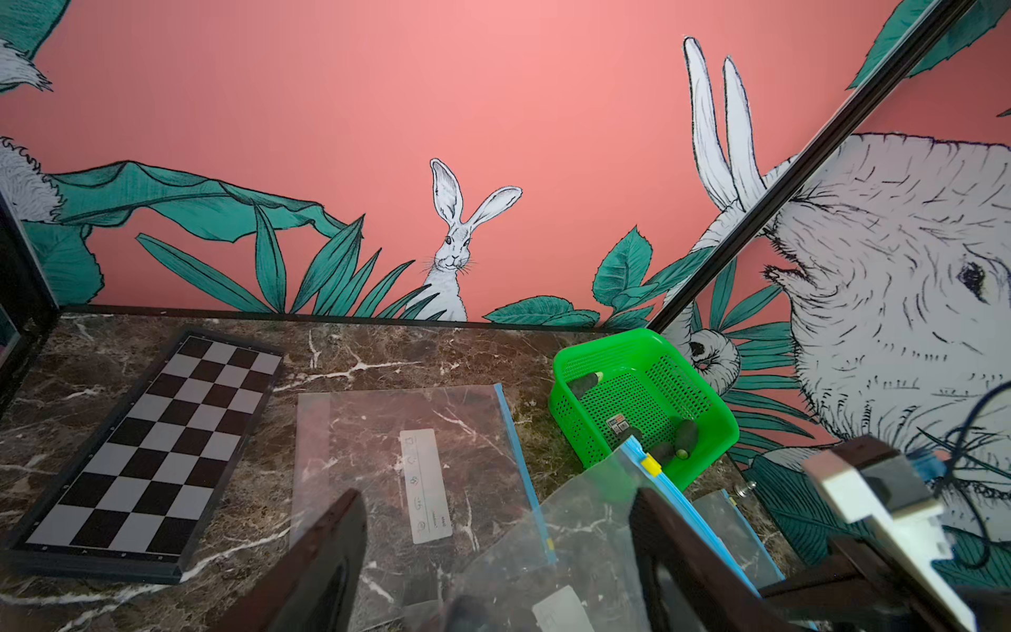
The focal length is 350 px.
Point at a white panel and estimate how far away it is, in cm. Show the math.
Position in the image: (425, 485)
Edge pixels: (405, 488), (443, 482)
Span in the image = √((443 - 405)² + (488 - 482)²) = 38 px
Real span ≈ 5.0 cm
Distance from the camera = focal length × real span / span in the image = 350 × 5.0 / 38 = 46.1 cm
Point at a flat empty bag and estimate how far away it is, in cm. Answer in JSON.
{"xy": [360, 437], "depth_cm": 49.3}
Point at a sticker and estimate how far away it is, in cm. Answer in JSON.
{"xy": [618, 425], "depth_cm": 70.2}
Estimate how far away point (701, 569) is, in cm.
6.6
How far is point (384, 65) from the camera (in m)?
0.430
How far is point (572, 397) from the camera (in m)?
0.568
